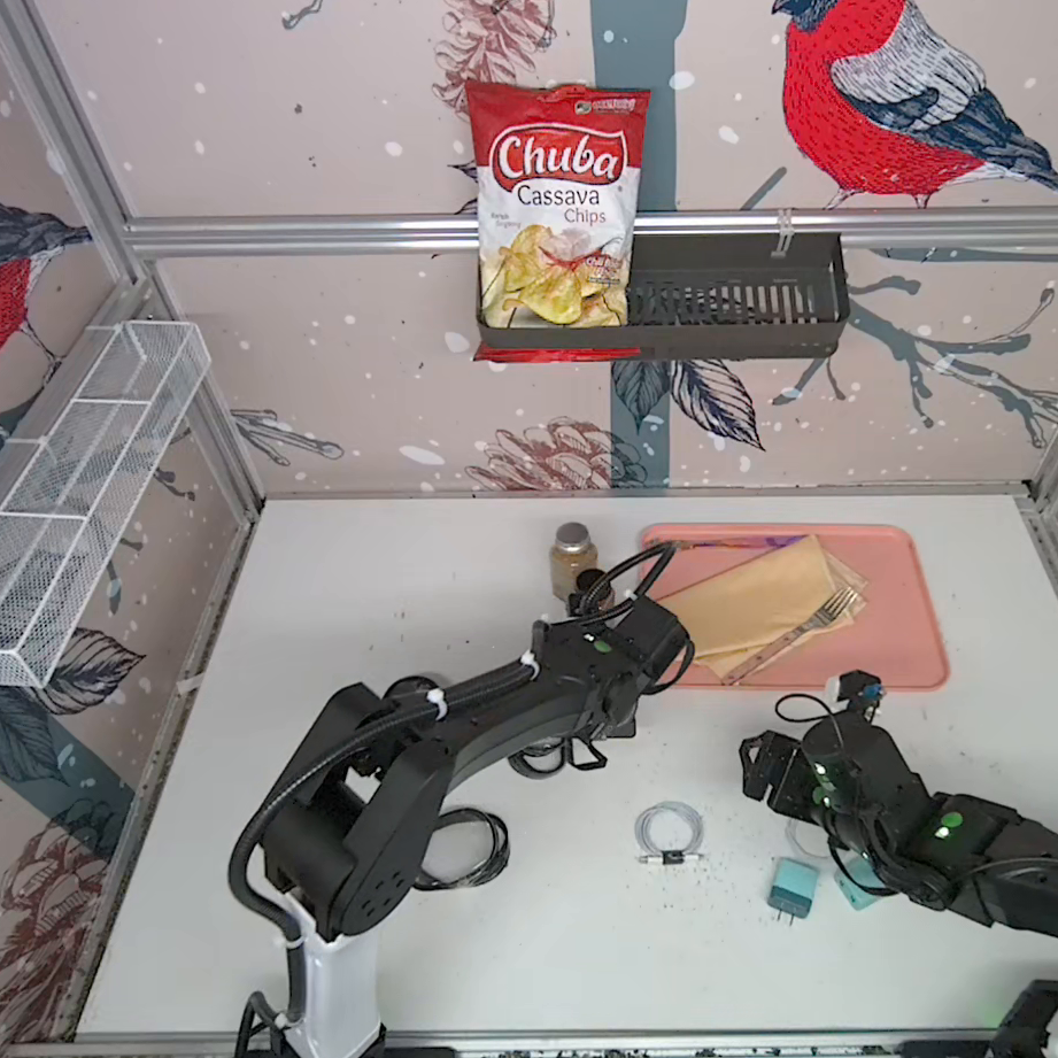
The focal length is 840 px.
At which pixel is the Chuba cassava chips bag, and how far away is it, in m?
(556, 188), 0.839 m
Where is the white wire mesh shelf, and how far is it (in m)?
(2, 620), 0.701 m
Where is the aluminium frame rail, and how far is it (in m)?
(147, 234), 0.931 m
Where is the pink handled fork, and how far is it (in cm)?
(846, 600), 107.6 cm
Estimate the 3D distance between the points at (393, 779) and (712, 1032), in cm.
49.2
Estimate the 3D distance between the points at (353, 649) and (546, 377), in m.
0.44
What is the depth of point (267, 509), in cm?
123.3
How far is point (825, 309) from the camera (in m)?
0.94
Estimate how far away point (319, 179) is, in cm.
91.6
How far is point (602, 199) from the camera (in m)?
0.84
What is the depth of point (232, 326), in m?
1.06
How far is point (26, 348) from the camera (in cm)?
82.7
